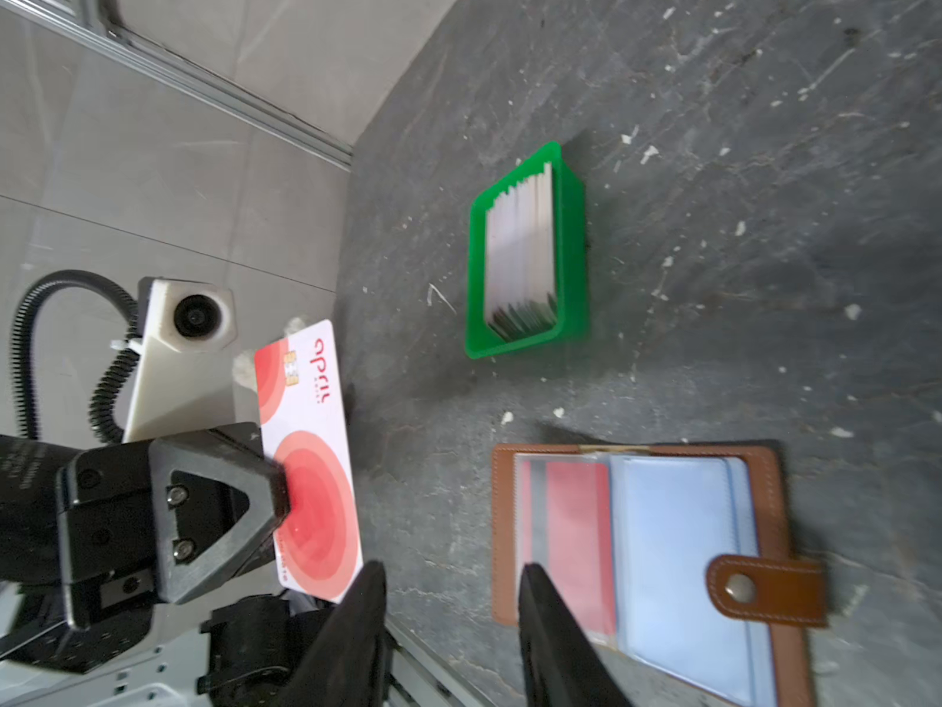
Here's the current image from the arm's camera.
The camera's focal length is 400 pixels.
When the wrist drifts right in the image from above the whitish credit card seen at (316, 478), is it going away from or toward the red card seen at (572, 531)?
=> toward
When the wrist drifts left in the image from above the whitish credit card seen at (316, 478), is it going toward or away from the red card seen at (572, 531)?
=> away from
Rebuilding this photo as paper cutout layers, should the red card seen at (572, 531) be placed in front of the whitish credit card seen at (316, 478)?
=> no
